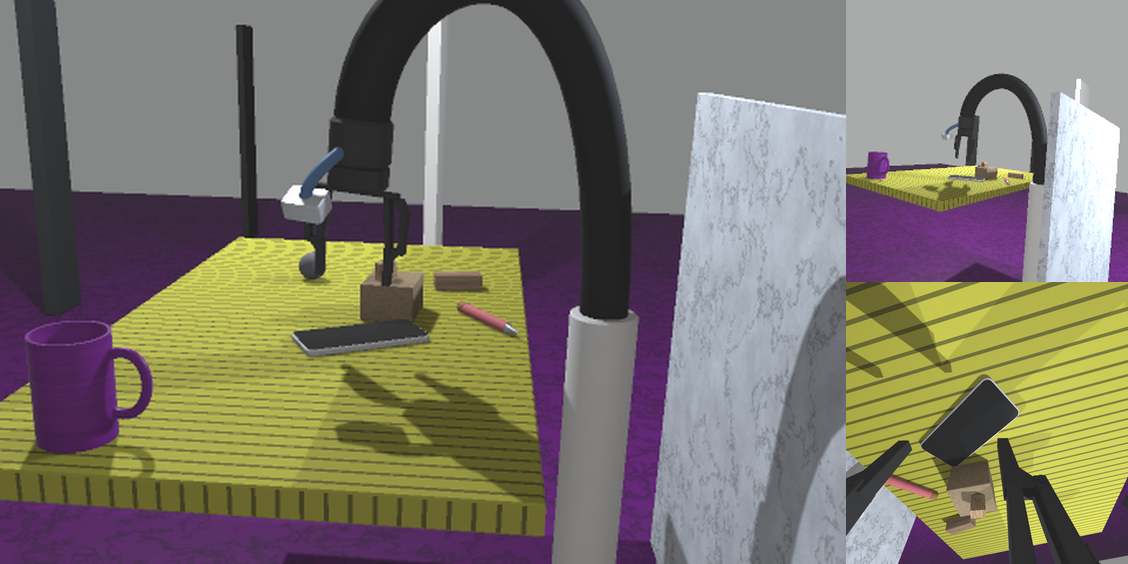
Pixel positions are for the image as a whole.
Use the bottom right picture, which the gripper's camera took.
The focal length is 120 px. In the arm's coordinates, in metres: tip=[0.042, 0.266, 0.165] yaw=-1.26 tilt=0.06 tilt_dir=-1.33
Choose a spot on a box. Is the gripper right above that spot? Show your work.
Box: pixel (970, 485)
Where the gripper would land: (963, 410)
Error right in the picture ≈ 0.003 m
Error up in the picture ≈ -0.112 m
Picture right, in the arm's axes = (cos(yaw), sin(yaw)) = (cos(-1.26), sin(-1.26)) = (0.306, -0.952)
Picture up, in the arm's axes = (-sin(yaw), cos(yaw)) = (0.952, 0.306)
Move = error right × picture right + error up × picture up = 0.003 × (0.306, -0.952) + (-0.112) × (0.952, 0.306) = (-0.106, -0.037) m
Goal = tip + move = (0.042, 0.266) + (-0.106, -0.037) = (-0.064, 0.229) m
Distance to move = √((-0.106)² + (-0.037)²) = 0.112 m
Lined up (within 0.02 m)? 0.112 ≥ 0.02, so no
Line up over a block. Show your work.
Block: pixel (977, 506)
Where the gripper would land: (963, 410)
Error right in the picture ≈ 0.013 m
Error up in the picture ≈ -0.136 m
Picture right, in the arm's axes = (cos(yaw), sin(yaw)) = (cos(-1.26), sin(-1.26)) = (0.306, -0.952)
Picture up, in the arm's axes = (-sin(yaw), cos(yaw)) = (0.952, 0.306)
Move = error right × picture right + error up × picture up = 0.013 × (0.306, -0.952) + (-0.136) × (0.952, 0.306) = (-0.125, -0.054) m
Goal = tip + move = (0.042, 0.266) + (-0.125, -0.054) = (-0.083, 0.212) m
Distance to move = √((-0.125)² + (-0.054)²) = 0.136 m
Lined up before the move (within 0.02 m)? 0.136 ≥ 0.02, so no
